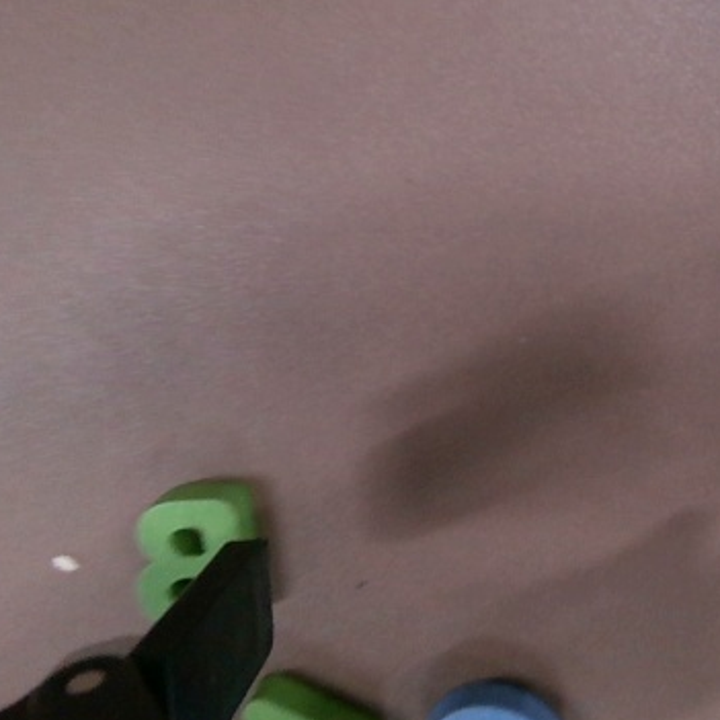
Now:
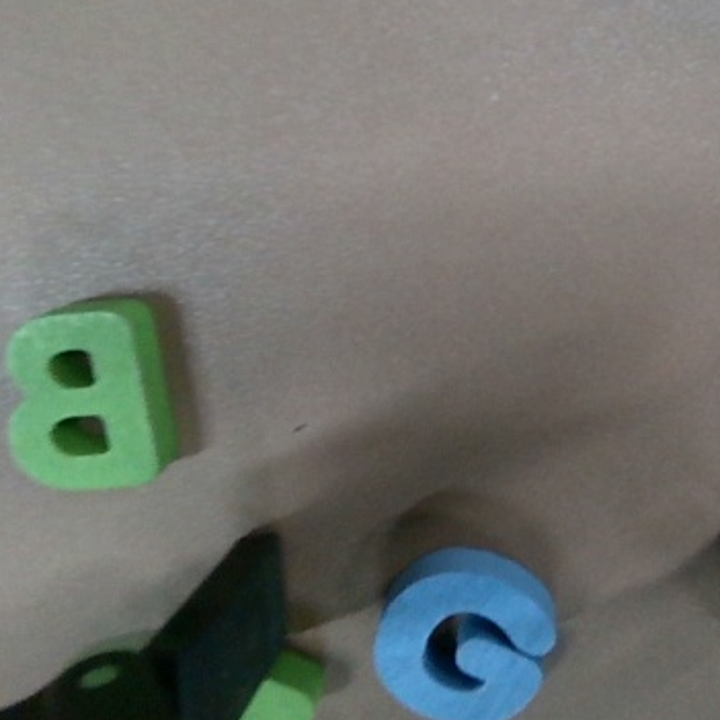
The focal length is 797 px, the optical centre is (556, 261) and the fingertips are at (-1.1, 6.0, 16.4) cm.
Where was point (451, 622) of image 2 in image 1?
out of view
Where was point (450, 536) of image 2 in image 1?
[482, 670]
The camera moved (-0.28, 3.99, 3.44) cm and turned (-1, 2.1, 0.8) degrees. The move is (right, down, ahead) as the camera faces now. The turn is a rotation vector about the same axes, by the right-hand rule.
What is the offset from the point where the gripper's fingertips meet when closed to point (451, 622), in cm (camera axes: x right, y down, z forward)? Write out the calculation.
Match in image 1: out of view, so can't triangulate
Depth ≈ 14.8 cm
Right of the camera = (x - centre x) × depth / focal length = (451 - 556) × 14.8 / 797 = -1.9 cm
Down from the camera = (y - centre y) × depth / focal length = (622 - 261) × 14.8 / 797 = 6.7 cm
Offset = (right, down, depth) - fingertips = (-1.9, 6.7, 14.8) - (-1.1, 6.0, 16.4) = (-0.8, 0.7, -1.6) cm
Is that point where the fingertips would close? yes
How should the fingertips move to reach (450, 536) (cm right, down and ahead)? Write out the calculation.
Match in image 1: (482, 670)
Lens distortion: small
With the camera's turn undone = (482, 670) rotated by (1, -2.1, -0.8) degrees = (459, 655)
Shift in y = 655 - 536 = 119 px
Pixels from centre = 655 - 261 = 394 px
Depth = (focal length × move down - pixels from centre × move ahead) / shift = (797 × 3.99 - 394 × 3.44) / 119 = (3180.03 - 1355.36) / 119 = 1824.67 / 119 = 15.3 cm
Right of the camera = (x - centre x) × depth / focal length = (450 - 556) × 15.3 / 797 = -2.0 cm
Down from the camera = (y - centre y) × depth / focal length = (536 - 261) × 15.3 / 797 = 5.3 cm
Offset = (right, down, depth) - fingertips = (-2.0, 5.3, 15.3) - (-1.1, 6.0, 16.4) = (-0.9, -0.7, -1.1) cm
Is that point where the fingertips would close? yes
